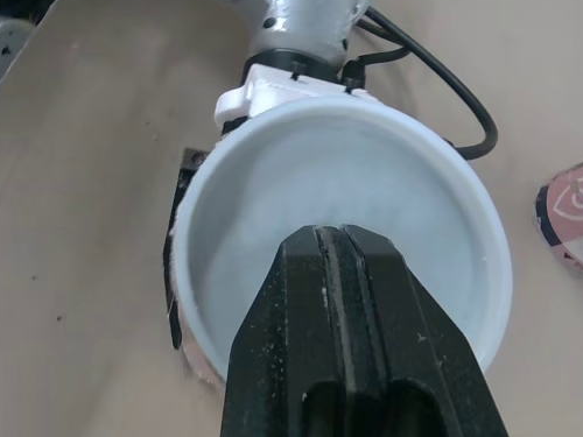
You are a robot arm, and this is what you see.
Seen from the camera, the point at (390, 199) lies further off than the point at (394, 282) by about 4 centimeters.
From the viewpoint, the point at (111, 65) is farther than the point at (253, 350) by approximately 18 centimeters.
